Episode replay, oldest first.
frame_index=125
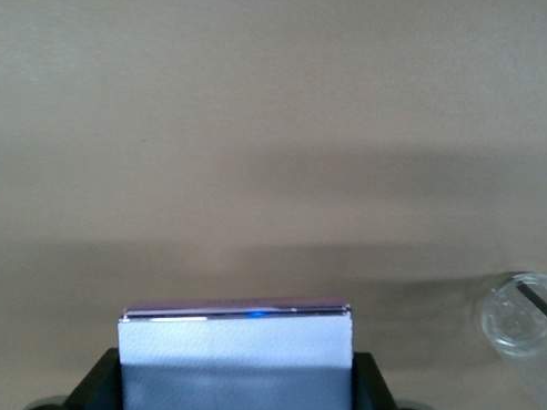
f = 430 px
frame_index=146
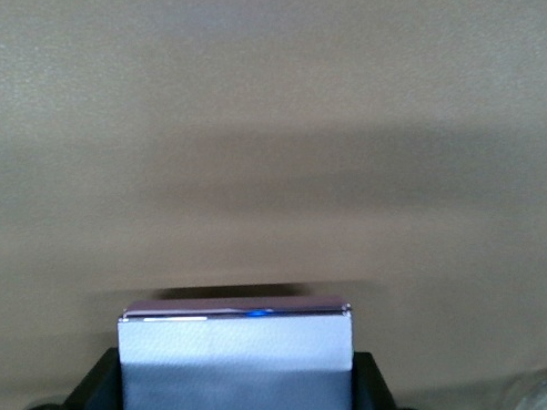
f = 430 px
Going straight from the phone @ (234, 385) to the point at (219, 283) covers 4 centimeters.
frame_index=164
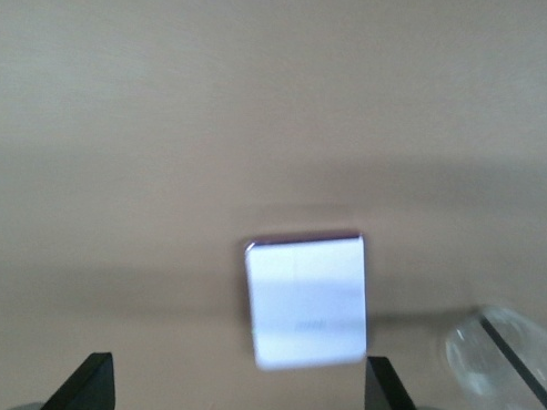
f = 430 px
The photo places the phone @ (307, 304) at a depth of 28 centimeters.
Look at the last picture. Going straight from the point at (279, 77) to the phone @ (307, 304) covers 15 centimeters.
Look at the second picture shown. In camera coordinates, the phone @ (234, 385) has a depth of 13 centimeters.
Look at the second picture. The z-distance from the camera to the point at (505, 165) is 16 centimeters.
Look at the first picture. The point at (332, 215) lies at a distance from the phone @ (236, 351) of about 15 centimeters.
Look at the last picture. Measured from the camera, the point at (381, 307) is 29 centimeters away.
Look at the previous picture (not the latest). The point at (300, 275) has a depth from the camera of 16 centimeters.
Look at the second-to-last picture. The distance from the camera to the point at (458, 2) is 15 centimeters.
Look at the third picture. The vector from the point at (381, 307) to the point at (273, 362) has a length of 8 centimeters.
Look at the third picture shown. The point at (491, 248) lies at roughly 28 centimeters from the camera.
